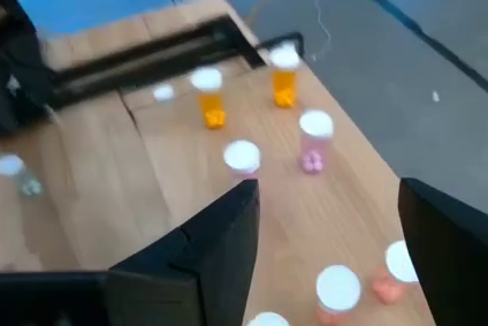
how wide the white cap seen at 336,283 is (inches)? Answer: Roughly 1.0 inches.
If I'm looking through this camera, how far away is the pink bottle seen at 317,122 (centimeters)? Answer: The camera is 30.1 centimeters from the pink bottle seen at 317,122.
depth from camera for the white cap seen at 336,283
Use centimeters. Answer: That's 22.3 centimeters.
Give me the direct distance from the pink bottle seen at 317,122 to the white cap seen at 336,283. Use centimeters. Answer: ~12.5 centimeters
